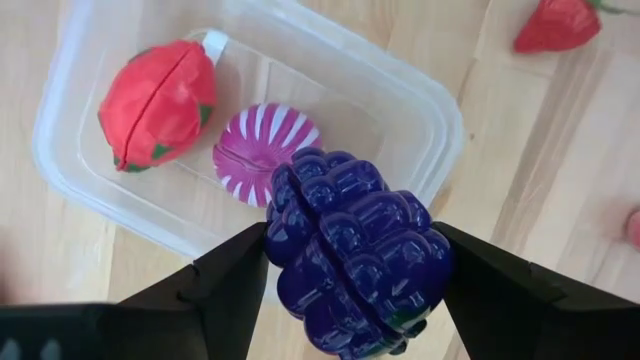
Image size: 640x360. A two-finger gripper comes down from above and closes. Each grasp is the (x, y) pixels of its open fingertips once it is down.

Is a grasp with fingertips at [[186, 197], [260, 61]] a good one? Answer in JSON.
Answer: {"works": false, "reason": "slips"}

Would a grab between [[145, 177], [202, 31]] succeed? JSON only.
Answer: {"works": true}

